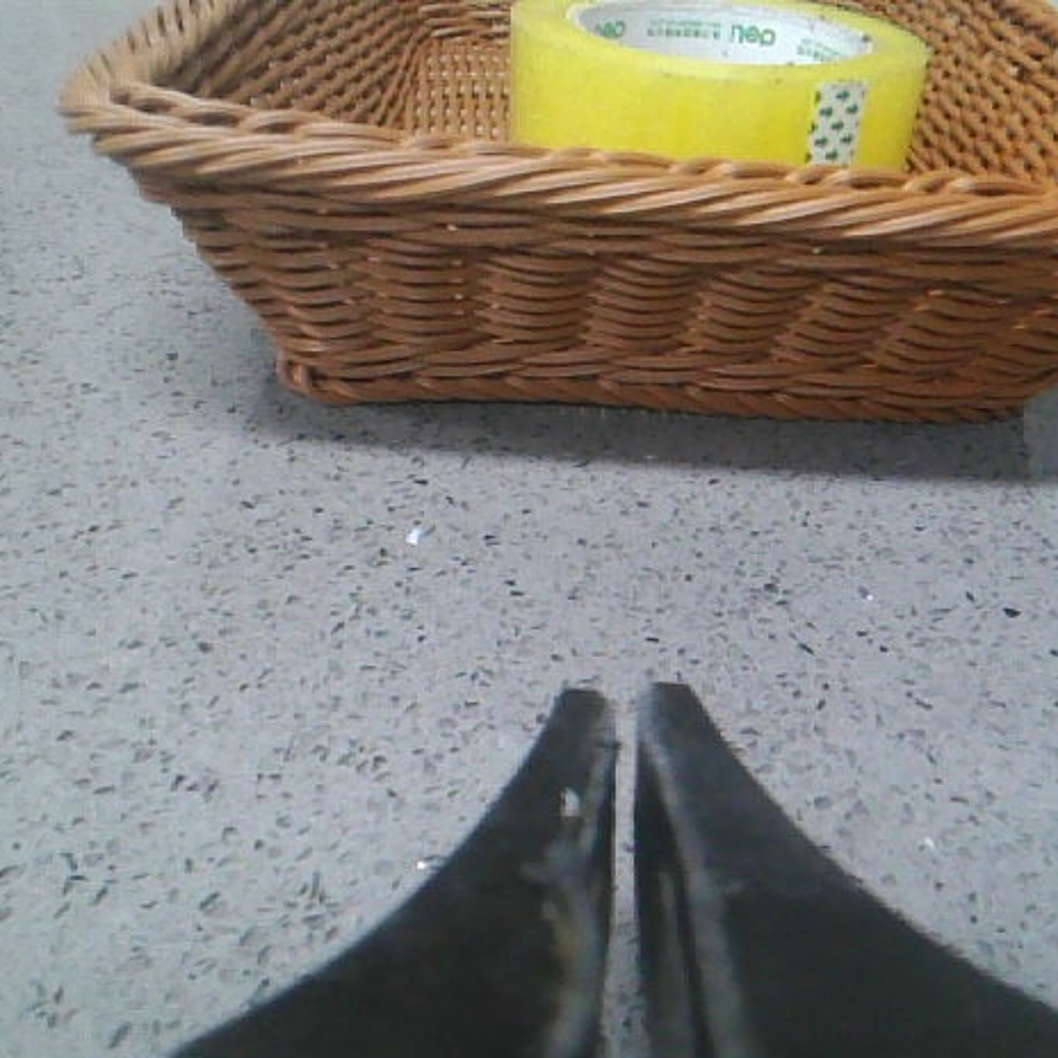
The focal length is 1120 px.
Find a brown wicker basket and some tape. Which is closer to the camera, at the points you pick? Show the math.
Brown wicker basket: pixel (669, 254), depth ~ 20.7 cm
Tape: pixel (714, 78), depth ~ 25.4 cm
Depths: 20.7 < 25.4
Answer: brown wicker basket
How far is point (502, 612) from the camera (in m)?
0.20
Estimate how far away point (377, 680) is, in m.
0.18
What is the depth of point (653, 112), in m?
0.26
